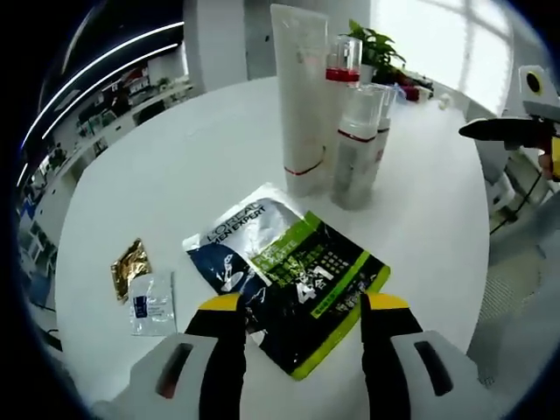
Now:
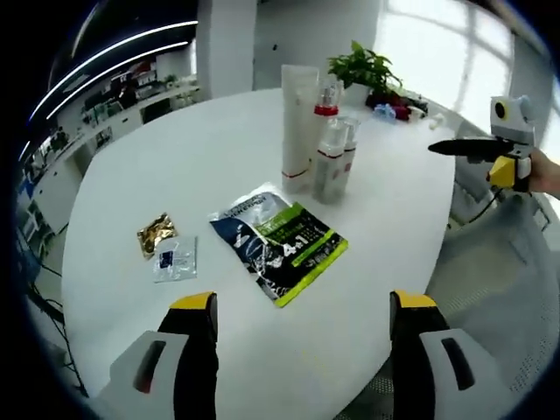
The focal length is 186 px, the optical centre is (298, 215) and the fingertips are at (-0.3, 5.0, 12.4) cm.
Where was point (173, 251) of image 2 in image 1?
[146, 296]
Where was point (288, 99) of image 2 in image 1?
[285, 53]
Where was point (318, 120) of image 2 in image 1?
[334, 87]
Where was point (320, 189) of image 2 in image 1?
[341, 189]
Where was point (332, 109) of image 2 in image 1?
[350, 74]
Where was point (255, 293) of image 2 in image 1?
[261, 363]
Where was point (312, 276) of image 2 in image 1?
[344, 330]
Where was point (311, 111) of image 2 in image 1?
[320, 75]
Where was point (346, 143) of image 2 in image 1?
[379, 121]
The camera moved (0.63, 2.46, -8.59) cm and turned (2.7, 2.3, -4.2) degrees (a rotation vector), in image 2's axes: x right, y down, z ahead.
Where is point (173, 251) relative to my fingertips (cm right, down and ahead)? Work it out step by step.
Same point in image 1: (146, 296)
Lens distortion: too large to triangulate
Depth by eye ≈ 20.0 cm
Right of the camera ≈ -16.5 cm
Down from the camera ≈ 4.7 cm
From the fingertips = (right, down, depth) - fingertips = (-16.5, 4.7, 20.0) - (-0.3, 5.0, 12.4) = (-16.2, -0.3, 7.6) cm
Between the fingers? no
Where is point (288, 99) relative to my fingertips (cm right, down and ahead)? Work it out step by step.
Same point in image 1: (285, 53)
Lens distortion: too large to triangulate
Depth by eye ≈ 18.2 cm
Right of the camera ≈ -1.2 cm
Down from the camera ≈ -13.3 cm
From the fingertips = (right, down, depth) - fingertips = (-1.2, -13.3, 18.2) - (-0.3, 5.0, 12.4) = (-0.9, -18.3, 5.8) cm
Between the fingers? no
